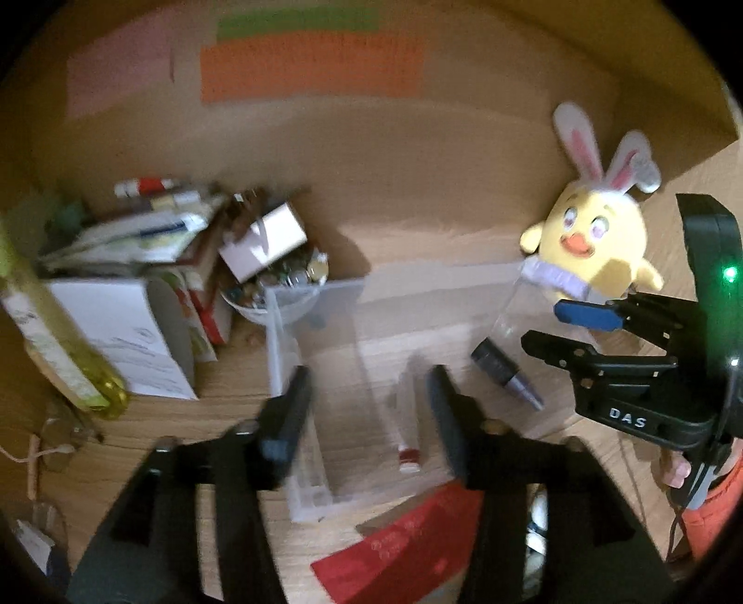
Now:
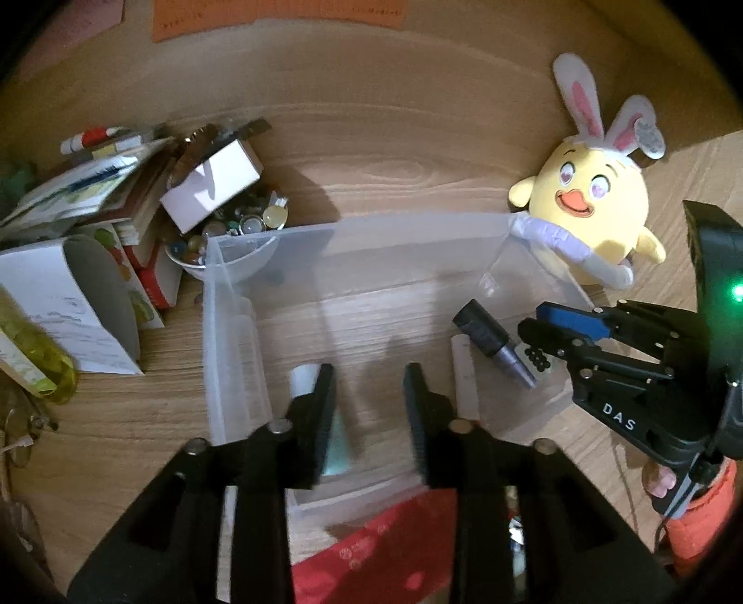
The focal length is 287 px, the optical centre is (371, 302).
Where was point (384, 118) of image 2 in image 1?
[407, 181]
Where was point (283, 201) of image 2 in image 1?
[324, 256]
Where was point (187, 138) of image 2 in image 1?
[237, 195]
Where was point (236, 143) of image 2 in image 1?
[285, 206]
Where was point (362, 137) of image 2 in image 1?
[389, 198]
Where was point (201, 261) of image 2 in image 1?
[255, 306]
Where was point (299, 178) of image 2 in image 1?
[337, 236]
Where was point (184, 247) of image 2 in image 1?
[240, 293]
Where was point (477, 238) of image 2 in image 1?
[490, 285]
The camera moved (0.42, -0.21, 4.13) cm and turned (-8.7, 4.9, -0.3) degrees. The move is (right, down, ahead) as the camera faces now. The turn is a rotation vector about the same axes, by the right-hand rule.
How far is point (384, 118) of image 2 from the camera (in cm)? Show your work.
Match in image 1: (407, 181)
Lens distortion: too large to triangulate
Depth ≈ 22.6 cm
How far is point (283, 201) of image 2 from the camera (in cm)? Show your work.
Match in image 1: (324, 256)
Lens distortion: too large to triangulate
Depth ≈ 21.2 cm
